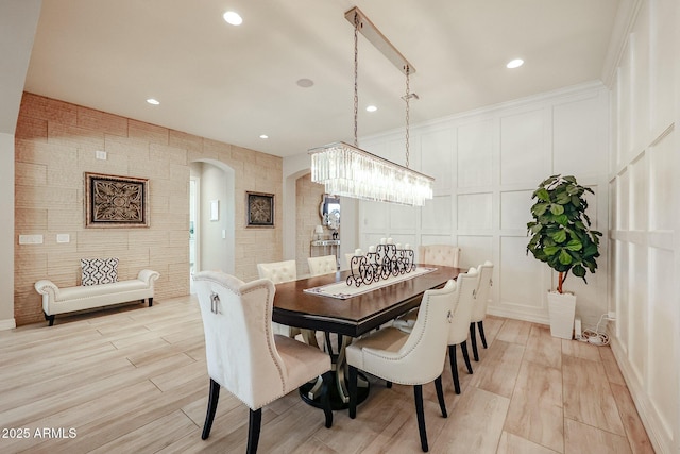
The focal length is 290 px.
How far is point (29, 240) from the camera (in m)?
3.710
